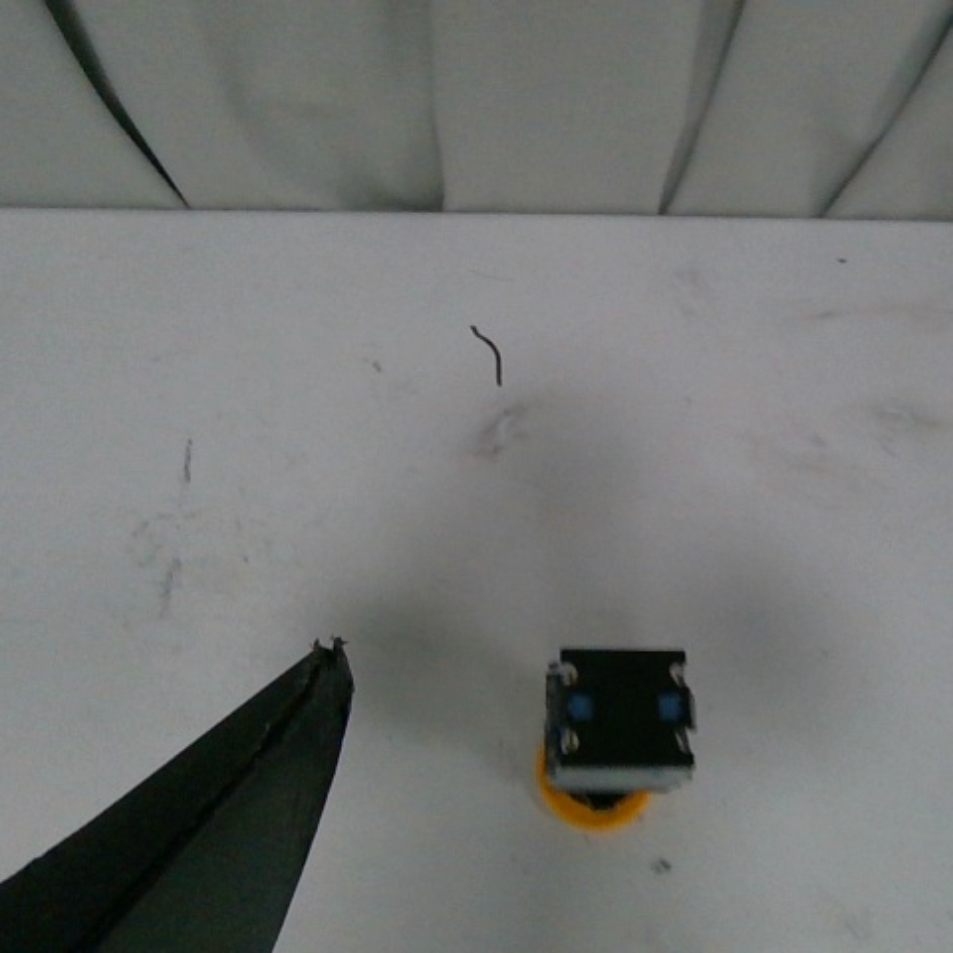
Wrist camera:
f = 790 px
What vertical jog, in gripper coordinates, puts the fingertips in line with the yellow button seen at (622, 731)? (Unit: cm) It's 7.4 cm down in the gripper's frame.
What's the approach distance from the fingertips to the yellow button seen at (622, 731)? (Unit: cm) 5.6 cm in the pointing direction.
